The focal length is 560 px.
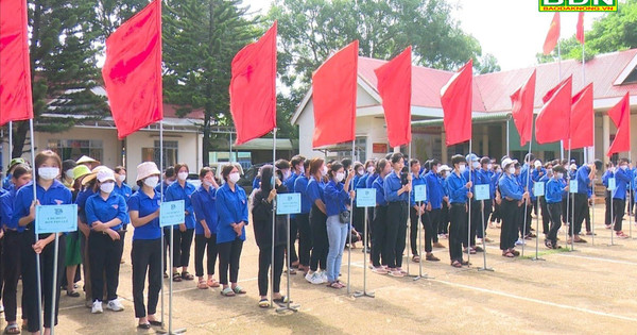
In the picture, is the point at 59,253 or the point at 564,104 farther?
the point at 564,104

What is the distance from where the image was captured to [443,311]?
627 centimetres

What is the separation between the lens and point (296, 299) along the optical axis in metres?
6.82

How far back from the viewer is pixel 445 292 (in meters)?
7.12

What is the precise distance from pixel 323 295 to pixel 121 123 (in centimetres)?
325

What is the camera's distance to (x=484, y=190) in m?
8.94

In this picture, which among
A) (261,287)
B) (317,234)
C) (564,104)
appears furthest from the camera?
(564,104)

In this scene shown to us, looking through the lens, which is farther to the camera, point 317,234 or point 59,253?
point 317,234

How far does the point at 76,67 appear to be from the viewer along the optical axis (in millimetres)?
20453

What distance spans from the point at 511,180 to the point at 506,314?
3.86 metres

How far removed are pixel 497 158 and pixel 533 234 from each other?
44.4 feet

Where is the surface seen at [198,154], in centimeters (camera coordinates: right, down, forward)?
(-613, -65, 2839)

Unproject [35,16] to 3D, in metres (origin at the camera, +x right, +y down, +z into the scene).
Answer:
(-10.02, -5.34, 19.77)

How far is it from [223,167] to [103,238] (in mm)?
1654

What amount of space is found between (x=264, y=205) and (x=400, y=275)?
107 inches

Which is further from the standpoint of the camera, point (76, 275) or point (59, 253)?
point (76, 275)

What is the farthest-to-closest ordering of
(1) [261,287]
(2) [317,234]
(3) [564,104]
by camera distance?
(3) [564,104] → (2) [317,234] → (1) [261,287]

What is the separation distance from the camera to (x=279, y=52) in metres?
37.2

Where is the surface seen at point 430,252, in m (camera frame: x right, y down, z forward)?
(1.88, 1.43, 9.38)

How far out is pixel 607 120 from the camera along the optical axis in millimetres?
23328

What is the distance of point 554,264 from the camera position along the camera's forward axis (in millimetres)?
9109

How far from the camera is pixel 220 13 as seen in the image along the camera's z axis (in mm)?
26703

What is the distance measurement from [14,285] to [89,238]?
930 mm
